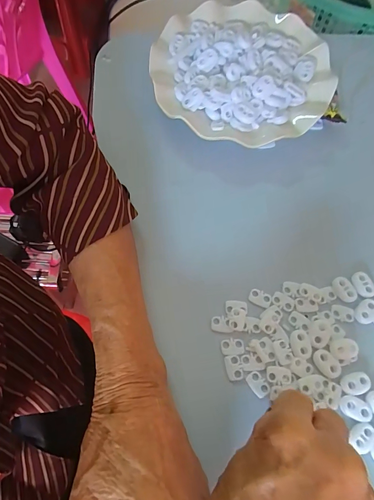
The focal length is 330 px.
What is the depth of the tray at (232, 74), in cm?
32.7
